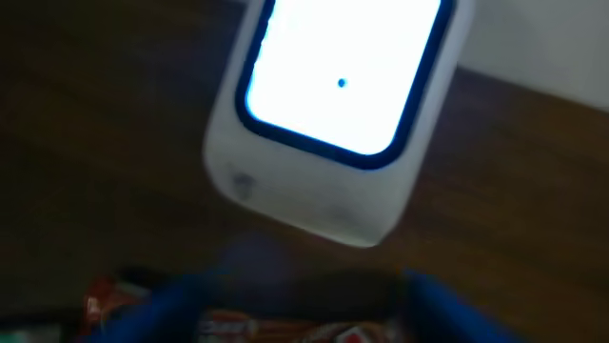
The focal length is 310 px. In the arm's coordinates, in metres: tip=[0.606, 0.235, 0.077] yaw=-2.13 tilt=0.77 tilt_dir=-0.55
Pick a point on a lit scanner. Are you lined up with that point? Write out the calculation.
Lit scanner: at (343, 105)
Where the gripper would land if lowered vertically: (303, 282)
Error right in the image ≈ 0.016 m
Error up in the image ≈ 0.068 m
Image right, in the arm's axes = (cos(yaw), sin(yaw)) = (cos(-2.13), sin(-2.13)) = (-0.531, -0.848)
Image up, in the arm's axes = (-sin(yaw), cos(yaw)) = (0.848, -0.531)
Move = error right × image right + error up × image up = 0.016 × (-0.531, -0.848) + 0.068 × (0.848, -0.531) = (0.049, -0.050) m
New position = tip + move = (0.606, 0.235) + (0.049, -0.050) = (0.655, 0.185) m
Length of the move = √(0.049² + (-0.050)²) = 0.070 m
Lined up (within 0.02 m)? 0.070 ≥ 0.02, so no
